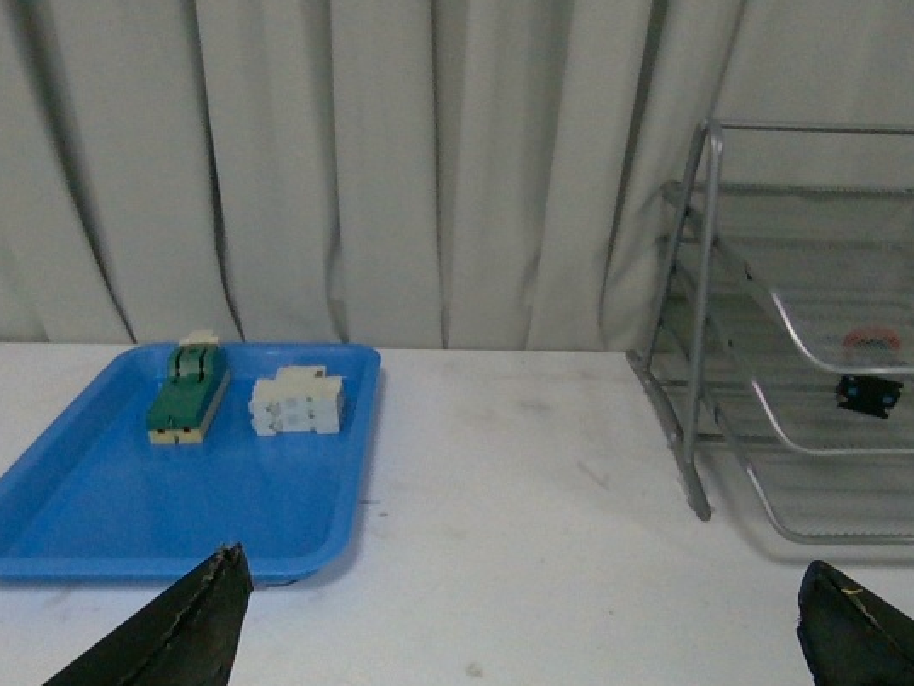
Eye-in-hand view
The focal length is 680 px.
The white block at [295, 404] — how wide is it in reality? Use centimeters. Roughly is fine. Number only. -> 8
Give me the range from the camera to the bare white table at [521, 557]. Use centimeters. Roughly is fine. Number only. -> 48
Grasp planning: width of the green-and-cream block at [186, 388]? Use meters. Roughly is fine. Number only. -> 0.05
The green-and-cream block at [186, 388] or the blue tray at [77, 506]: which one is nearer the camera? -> blue tray
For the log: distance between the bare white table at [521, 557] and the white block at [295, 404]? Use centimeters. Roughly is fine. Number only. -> 25
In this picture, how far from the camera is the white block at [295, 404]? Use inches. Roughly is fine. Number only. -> 23
